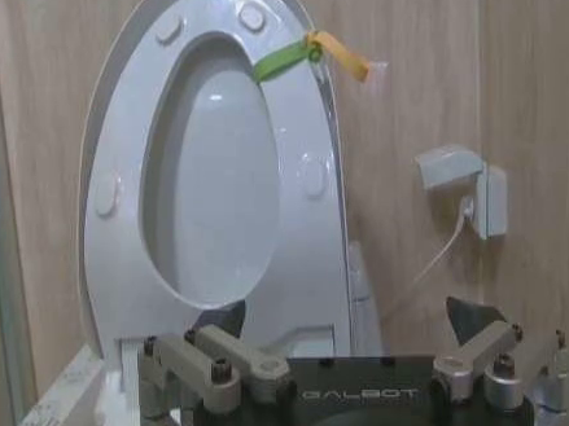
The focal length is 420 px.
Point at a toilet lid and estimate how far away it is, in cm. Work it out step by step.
Location: (208, 165)
Opposite edges: (82, 156), (337, 150)
Apparent size = √((337 − 82)² + (156 − 150)²) = 255 px
Physical size ≈ 37.0 cm
Depth = focal length × physical size ÷ apparent size = 420 × 37.0 ÷ 255 = 60.9 cm
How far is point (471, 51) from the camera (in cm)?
89.0
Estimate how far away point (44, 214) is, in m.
0.95
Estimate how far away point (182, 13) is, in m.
0.64
